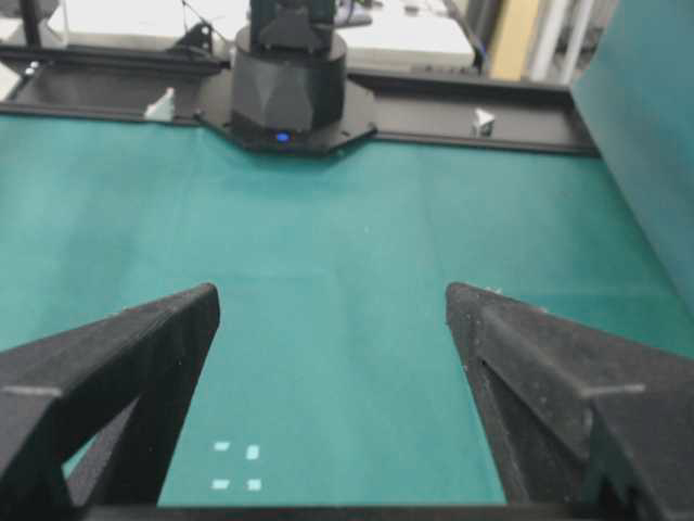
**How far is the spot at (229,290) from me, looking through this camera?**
55.3 centimetres

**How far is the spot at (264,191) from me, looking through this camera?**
66.4 centimetres

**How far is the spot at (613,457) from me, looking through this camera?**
8.1 centimetres

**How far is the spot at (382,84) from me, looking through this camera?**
84.3 centimetres

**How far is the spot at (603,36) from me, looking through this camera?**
80.5 centimetres

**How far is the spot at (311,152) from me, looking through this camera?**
70.4 centimetres

